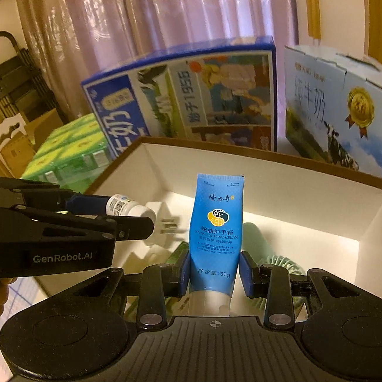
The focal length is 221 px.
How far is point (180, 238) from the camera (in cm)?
31.0
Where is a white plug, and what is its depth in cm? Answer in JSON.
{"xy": [163, 217], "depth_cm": 30.0}
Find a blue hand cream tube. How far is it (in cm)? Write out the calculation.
Location: (217, 223)
Edge pixels: (189, 245), (241, 246)
Span in the image = √((241 - 189)² + (246 - 245)²) = 52 px
Real span ≈ 3.5 cm
Depth = focal length · real span / span in the image = 221 · 3.5 / 52 = 14.9 cm
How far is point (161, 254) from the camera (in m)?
0.28
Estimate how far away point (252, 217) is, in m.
0.32
